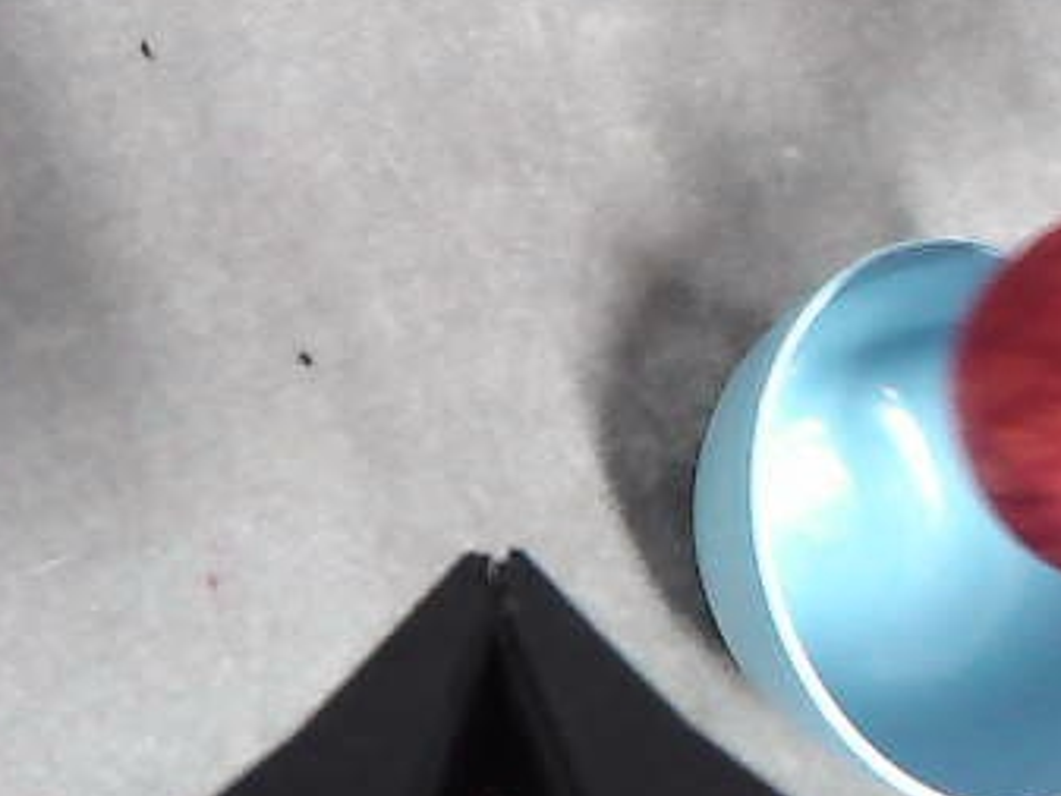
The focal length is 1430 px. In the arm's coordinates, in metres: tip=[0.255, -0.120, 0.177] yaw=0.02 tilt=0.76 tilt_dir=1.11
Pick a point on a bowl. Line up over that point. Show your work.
Bowl: at (879, 593)
Going straight down, the gripper lands at: (144, 712)
Gap right in the image ≈ 0.173 m
Gap up in the image ≈ 0.029 m
Image right, in the arm's axes = (cos(yaw), sin(yaw)) = (cos(0.02), sin(0.02)) = (1.000, 0.020)
Image up, in the arm's axes = (-sin(yaw), cos(yaw)) = (-0.020, 1.000)
Move = gap right × image right + gap up × image up = 0.173 × (1.000, 0.020) + 0.029 × (-0.020, 1.000) = (0.172, 0.032) m
New position = tip + move = (0.255, -0.120) + (0.172, 0.032) = (0.427, -0.088) m
Length of the move = √(0.172² + 0.032²) = 0.175 m
Lined up before moving (within 0.02 m)? 0.175 ≥ 0.02, so no
